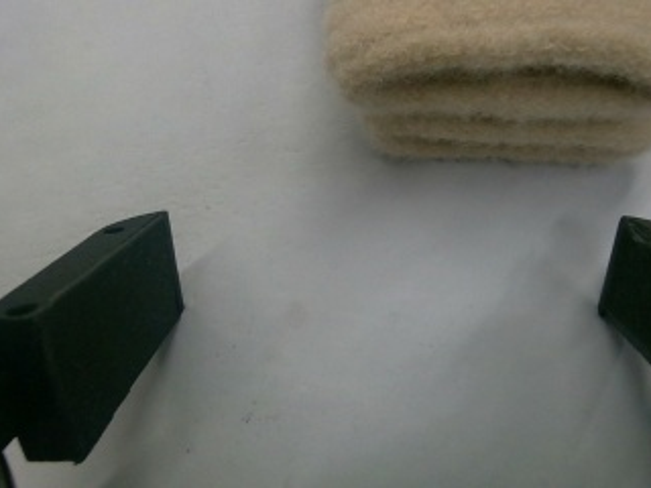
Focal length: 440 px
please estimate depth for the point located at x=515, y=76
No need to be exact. Roughly 8 cm
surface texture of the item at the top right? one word Fuzzy
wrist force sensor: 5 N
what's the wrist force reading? 5 N
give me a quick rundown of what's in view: A beige, folded piece of soft material sits at the top right on a plain whitish surface. Two dark gripper fingers come in from the left and right edges, with open space between them.
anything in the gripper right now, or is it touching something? The gripper isn't holding anything.
